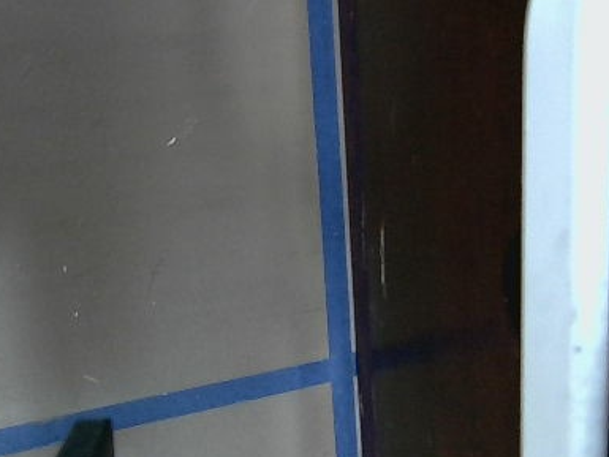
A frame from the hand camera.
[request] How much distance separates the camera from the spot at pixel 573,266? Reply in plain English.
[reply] From the viewpoint of this photo, the spot at pixel 573,266 is 127 millimetres away.
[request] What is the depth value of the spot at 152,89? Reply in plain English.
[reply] The z-distance from the camera to the spot at 152,89 is 247 millimetres.
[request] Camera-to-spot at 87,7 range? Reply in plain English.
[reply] The depth of the spot at 87,7 is 235 millimetres.
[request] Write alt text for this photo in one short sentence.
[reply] A scuffed grey surface marked with blue lines, beside a dark brown panel and a white edge.
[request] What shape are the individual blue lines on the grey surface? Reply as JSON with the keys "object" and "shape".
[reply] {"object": "blue lines", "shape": "long, straight, narrow strips"}
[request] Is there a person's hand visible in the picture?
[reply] No, no hand is visible.
